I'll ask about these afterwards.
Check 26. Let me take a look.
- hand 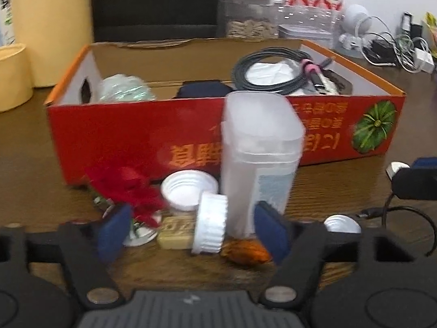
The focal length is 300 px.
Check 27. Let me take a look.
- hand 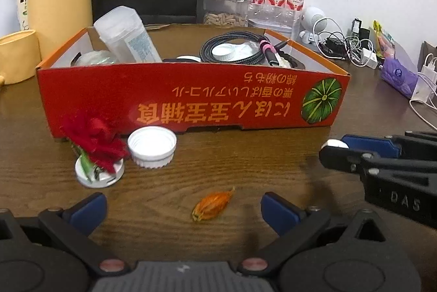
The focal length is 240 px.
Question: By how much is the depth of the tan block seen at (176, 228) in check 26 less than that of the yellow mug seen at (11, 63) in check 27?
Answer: 0.138 m

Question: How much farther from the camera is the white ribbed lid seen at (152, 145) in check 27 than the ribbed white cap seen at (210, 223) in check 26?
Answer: 0.034 m

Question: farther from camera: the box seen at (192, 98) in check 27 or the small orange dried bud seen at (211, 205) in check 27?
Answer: The box

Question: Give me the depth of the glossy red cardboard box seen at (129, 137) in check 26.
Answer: 0.215 m

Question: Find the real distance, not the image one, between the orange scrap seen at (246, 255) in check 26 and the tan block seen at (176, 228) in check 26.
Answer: 0.048 m

